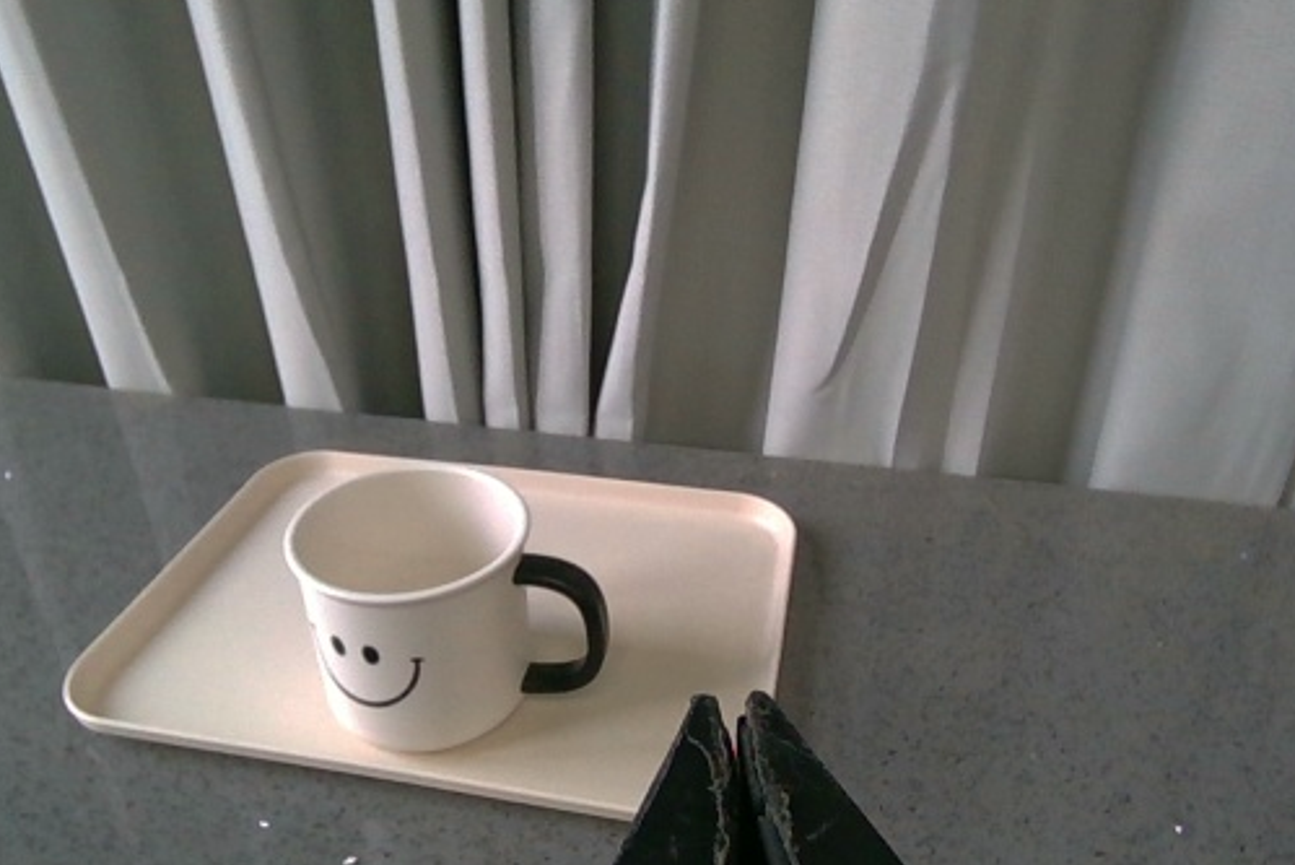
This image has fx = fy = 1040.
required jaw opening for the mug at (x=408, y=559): 4.1 inches
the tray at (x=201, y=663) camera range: 18.5 inches
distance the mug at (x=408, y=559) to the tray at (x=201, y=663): 4.3 inches
